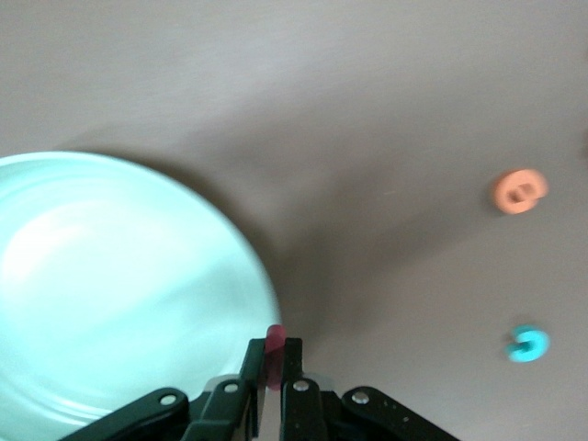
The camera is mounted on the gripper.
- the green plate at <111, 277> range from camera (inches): 8
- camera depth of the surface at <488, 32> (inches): 7
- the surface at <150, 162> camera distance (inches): 8
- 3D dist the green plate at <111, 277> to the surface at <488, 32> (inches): 10
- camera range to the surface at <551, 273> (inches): 9
